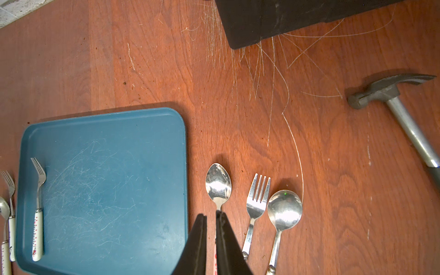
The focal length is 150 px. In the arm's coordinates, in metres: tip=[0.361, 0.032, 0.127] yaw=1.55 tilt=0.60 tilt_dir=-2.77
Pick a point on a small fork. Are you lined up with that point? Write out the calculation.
Small fork: pixel (256, 204)
Where the gripper would land, going straight down: (236, 185)
Offset right in the image ≈ 0.024 m
Offset up in the image ≈ -0.020 m
Image right, in the arm's axes = (cos(yaw), sin(yaw)) = (cos(1.55), sin(1.55)) = (0.021, 1.000)
Image up, in the arm's axes = (-sin(yaw), cos(yaw)) = (-1.000, 0.021)
Move = offset right × image right + offset up × image up = 0.024 × (0.021, 1.000) + (-0.020) × (-1.000, 0.021) = (0.021, 0.024) m
New position = tip + move = (0.361, 0.032) + (0.021, 0.024) = (0.382, 0.056) m
Distance to move = √(0.021² + 0.024²) = 0.032 m
Lined up (within 0.02 m)? 0.032 ≥ 0.02, so no
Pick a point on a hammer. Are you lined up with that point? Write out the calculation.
Hammer: pixel (390, 95)
Where the gripper would land, going straight down: (236, 185)
Offset right in the image ≈ 0.155 m
Offset up in the image ≈ 0.094 m
Image right, in the arm's axes = (cos(yaw), sin(yaw)) = (cos(1.55), sin(1.55)) = (0.021, 1.000)
Image up, in the arm's axes = (-sin(yaw), cos(yaw)) = (-1.000, 0.021)
Move = offset right × image right + offset up × image up = 0.155 × (0.021, 1.000) + 0.094 × (-1.000, 0.021) = (-0.091, 0.157) m
New position = tip + move = (0.361, 0.032) + (-0.091, 0.157) = (0.270, 0.189) m
Distance to move = √((-0.091)² + 0.157²) = 0.181 m
Lined up (within 0.02 m)? 0.181 ≥ 0.02, so no
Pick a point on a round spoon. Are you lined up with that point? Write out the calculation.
Round spoon: pixel (284, 209)
Where the gripper would land, going straight down: (236, 185)
Offset right in the image ≈ 0.055 m
Offset up in the image ≈ -0.019 m
Image right, in the arm's axes = (cos(yaw), sin(yaw)) = (cos(1.55), sin(1.55)) = (0.021, 1.000)
Image up, in the arm's axes = (-sin(yaw), cos(yaw)) = (-1.000, 0.021)
Move = offset right × image right + offset up × image up = 0.055 × (0.021, 1.000) + (-0.019) × (-1.000, 0.021) = (0.020, 0.055) m
New position = tip + move = (0.361, 0.032) + (0.020, 0.055) = (0.381, 0.087) m
Distance to move = √(0.020² + 0.055²) = 0.059 m
Lined up (within 0.02 m)? 0.059 ≥ 0.02, so no
